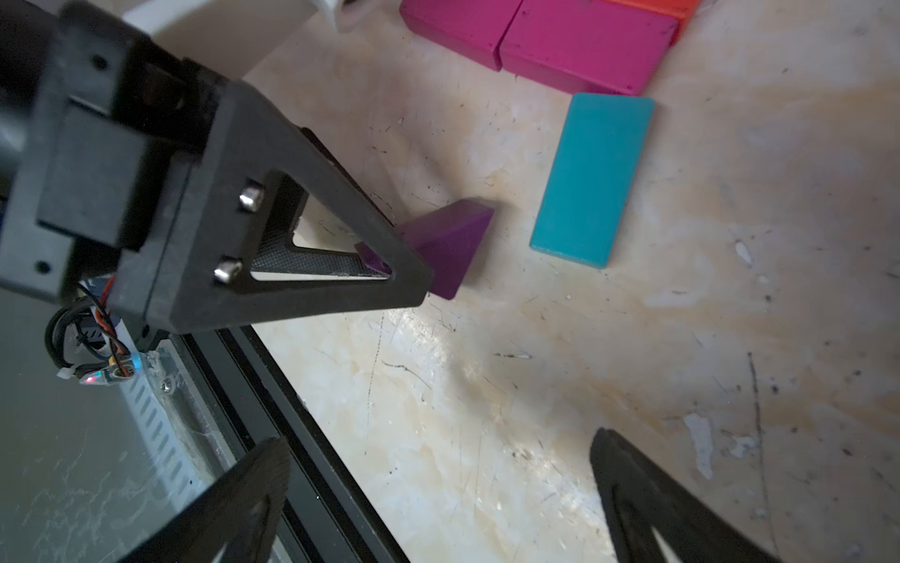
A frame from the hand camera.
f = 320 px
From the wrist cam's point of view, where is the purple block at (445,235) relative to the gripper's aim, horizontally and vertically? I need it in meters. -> right: 0.002 meters / up: 0.042 meters
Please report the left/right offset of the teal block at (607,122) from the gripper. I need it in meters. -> right: 0.064 meters
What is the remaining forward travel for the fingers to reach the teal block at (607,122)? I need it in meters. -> 0.071 meters
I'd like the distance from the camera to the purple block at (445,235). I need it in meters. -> 0.129 meters
